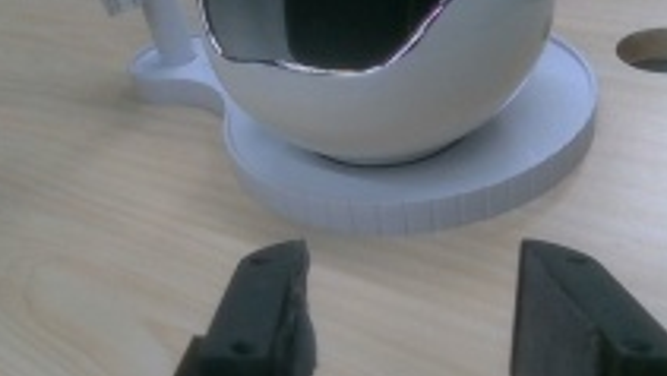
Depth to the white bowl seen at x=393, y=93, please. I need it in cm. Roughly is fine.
23 cm.
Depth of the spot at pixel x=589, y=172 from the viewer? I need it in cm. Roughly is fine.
28 cm.
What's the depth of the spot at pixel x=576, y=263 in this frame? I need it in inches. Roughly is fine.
4 in.
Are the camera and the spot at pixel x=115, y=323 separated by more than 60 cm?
No.
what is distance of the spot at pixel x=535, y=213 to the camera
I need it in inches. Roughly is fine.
10 in.
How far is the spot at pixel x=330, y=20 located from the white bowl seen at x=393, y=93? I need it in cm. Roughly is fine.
7 cm.
